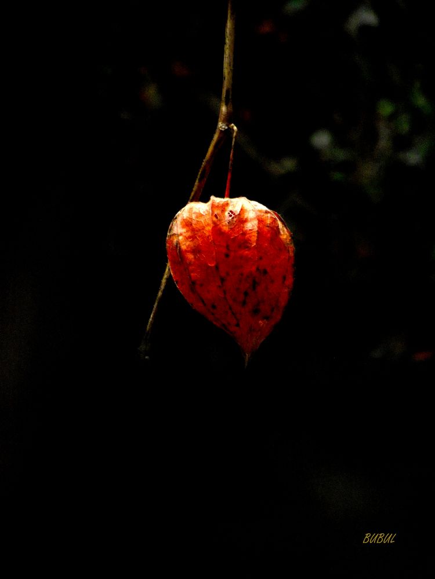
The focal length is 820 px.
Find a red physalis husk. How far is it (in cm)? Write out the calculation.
Pixel: (232, 265)
Opposite edges: (202, 202), (266, 336)
Size in the image = sqrt((266 - 202)^2 + (336 - 202)^2) = 148 px
Physical size: about 4.6 cm
Distance = focal length * physical size / size in the image = 820 * 4.6 / 148 = 25.5 cm
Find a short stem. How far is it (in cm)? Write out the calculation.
Pixel: (231, 160)
Opposite edges: (227, 197), (234, 124)
Size in the image = sqrt((234 - 227)^2 + (197 - 124)^2) = 73 px
Physical size: about 2.3 cm
Distance = focal length * physical size / size in the image = 820 * 2.3 / 73 = 25.8 cm
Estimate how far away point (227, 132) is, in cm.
25.7
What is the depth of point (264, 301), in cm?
25.3
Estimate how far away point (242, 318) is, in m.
0.26
